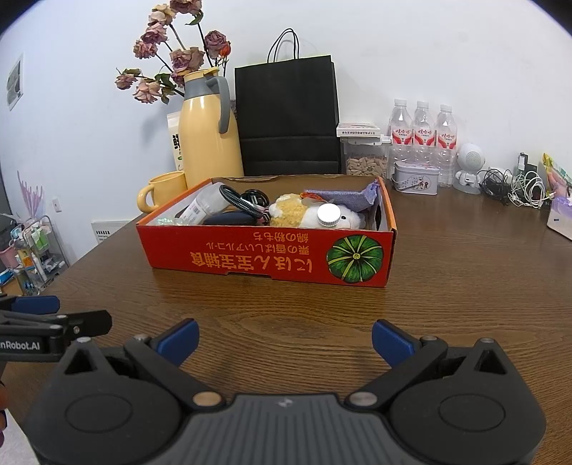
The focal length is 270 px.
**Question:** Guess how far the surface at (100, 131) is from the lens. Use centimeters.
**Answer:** 82.6 cm

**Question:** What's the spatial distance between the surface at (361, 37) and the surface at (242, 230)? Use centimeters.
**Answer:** 64.0 cm

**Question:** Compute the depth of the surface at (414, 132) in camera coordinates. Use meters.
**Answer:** 0.564 m

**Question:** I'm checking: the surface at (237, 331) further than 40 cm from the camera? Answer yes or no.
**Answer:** No

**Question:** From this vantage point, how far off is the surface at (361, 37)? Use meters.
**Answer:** 0.497 m

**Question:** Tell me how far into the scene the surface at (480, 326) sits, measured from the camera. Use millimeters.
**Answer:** 211 mm

